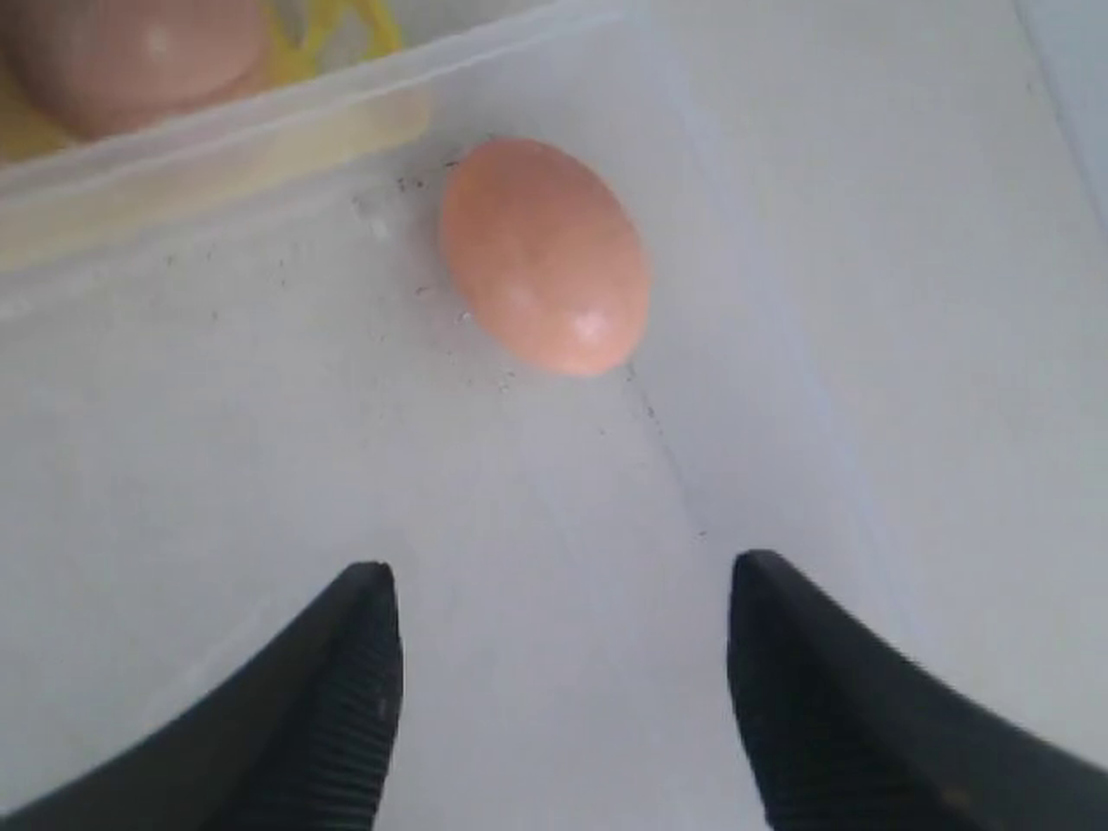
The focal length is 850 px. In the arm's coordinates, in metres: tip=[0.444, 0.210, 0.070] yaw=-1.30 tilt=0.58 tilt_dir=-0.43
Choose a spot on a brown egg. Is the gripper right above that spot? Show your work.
Brown egg: pixel (544, 255)
Where the gripper would land: (404, 547)
Gap right in the picture ≈ 0.016 m
Gap up in the picture ≈ 0.064 m
Picture right, in the arm's axes = (cos(yaw), sin(yaw)) = (cos(-1.30), sin(-1.30)) = (0.267, -0.964)
Picture up, in the arm's axes = (-sin(yaw), cos(yaw)) = (0.964, 0.267)
Move = gap right × picture right + gap up × picture up = 0.016 × (0.267, -0.964) + 0.064 × (0.964, 0.267) = (0.066, 0.002) m
Goal = tip + move = (0.444, 0.210) + (0.066, 0.002) = (0.510, 0.212) m
Distance to move = √(0.066² + 0.002²) = 0.066 m
Lined up (within 0.02 m)? 0.066 ≥ 0.02, so no
